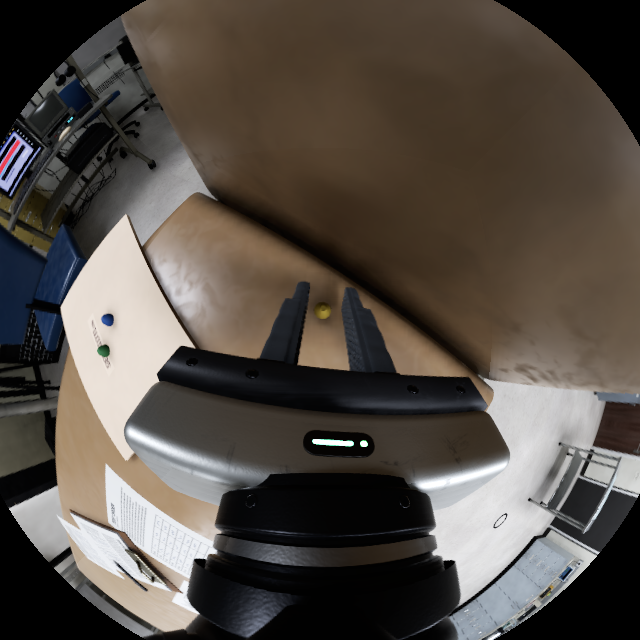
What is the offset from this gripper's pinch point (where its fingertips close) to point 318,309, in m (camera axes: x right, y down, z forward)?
(-0.007, 0.012, 0.008)

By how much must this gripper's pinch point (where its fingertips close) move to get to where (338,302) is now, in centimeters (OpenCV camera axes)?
(1.4, 0.4, 2.6)

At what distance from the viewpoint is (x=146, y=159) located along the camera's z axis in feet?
3.222

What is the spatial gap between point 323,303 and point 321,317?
0.015 metres

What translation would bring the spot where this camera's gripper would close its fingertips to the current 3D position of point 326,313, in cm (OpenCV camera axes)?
(0.1, 1.6, 1.0)

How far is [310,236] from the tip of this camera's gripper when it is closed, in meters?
0.079

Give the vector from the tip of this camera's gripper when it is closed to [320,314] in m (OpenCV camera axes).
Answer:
(-0.005, 0.017, 0.010)

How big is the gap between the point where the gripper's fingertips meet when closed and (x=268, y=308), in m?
0.064

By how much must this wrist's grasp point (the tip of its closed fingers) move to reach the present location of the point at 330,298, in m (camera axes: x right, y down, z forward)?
(0.005, 0.000, 0.026)

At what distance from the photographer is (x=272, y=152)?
13.1 centimetres

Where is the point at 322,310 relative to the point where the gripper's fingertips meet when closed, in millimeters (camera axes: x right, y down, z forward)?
(-3, 13, 6)

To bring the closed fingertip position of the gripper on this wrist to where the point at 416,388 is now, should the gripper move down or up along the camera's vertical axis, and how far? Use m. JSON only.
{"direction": "down", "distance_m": 0.048}

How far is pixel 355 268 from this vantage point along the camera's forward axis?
0.796 feet

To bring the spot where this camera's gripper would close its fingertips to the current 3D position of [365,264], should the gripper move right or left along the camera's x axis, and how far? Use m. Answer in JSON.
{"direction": "right", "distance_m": 0.041}

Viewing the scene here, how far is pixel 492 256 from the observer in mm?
100

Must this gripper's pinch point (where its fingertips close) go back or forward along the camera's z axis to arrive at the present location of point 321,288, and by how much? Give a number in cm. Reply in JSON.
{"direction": "forward", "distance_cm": 2.6}

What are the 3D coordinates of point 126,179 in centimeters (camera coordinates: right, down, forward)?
(-168.2, -122.1, 108.6)

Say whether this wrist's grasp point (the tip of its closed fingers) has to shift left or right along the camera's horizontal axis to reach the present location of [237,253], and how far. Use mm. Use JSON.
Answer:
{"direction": "left", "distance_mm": 101}

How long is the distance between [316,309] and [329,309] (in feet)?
0.042
